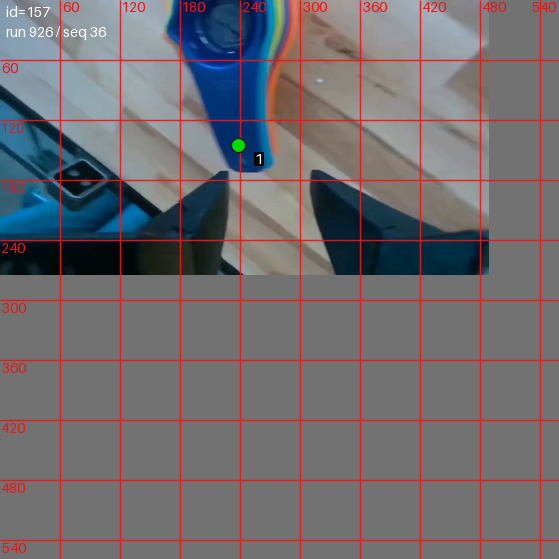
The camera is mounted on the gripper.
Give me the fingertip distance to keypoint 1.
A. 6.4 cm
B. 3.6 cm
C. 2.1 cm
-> A.
